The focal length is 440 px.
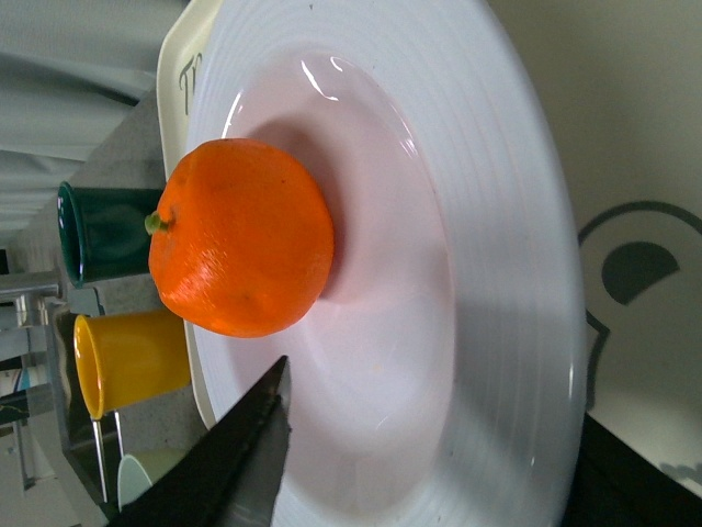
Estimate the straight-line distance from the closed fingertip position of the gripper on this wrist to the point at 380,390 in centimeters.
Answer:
7.1

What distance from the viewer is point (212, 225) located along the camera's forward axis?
142 mm

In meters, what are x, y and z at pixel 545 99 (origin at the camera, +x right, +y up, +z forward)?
(0.050, 0.044, 0.112)

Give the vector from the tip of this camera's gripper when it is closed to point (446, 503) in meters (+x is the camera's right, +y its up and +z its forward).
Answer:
(0.015, -0.034, 0.004)

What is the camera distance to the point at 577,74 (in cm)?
10.5

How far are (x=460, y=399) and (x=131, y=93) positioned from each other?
0.41 metres

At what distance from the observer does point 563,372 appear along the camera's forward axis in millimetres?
70

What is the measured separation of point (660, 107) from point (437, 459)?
0.10m

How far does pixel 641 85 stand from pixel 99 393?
35.3 cm

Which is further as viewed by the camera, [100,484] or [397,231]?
[100,484]

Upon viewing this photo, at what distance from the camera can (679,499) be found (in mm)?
65

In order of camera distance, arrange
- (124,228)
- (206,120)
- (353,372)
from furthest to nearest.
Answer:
(124,228)
(206,120)
(353,372)

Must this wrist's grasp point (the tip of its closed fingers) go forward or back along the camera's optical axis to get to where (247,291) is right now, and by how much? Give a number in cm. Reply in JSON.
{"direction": "forward", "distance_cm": 4.2}

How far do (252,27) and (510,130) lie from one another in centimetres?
12.3

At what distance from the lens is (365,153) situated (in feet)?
0.51

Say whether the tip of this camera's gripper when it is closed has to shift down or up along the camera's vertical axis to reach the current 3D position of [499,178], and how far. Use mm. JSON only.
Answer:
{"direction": "up", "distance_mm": 39}

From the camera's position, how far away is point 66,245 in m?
0.32

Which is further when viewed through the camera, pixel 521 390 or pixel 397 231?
pixel 397 231

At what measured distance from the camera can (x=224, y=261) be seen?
141 millimetres

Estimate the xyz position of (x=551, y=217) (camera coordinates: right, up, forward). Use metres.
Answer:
(0.032, 0.008, 0.070)

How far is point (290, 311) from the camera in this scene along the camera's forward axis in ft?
0.50

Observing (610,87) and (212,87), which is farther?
(212,87)

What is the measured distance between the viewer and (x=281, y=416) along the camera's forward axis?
0.296ft

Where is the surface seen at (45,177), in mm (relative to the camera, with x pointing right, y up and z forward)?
(-435, 130, 615)

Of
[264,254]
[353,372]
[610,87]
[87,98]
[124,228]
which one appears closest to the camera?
[610,87]

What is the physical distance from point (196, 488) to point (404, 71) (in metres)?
0.09

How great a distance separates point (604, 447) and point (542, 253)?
0.04 meters
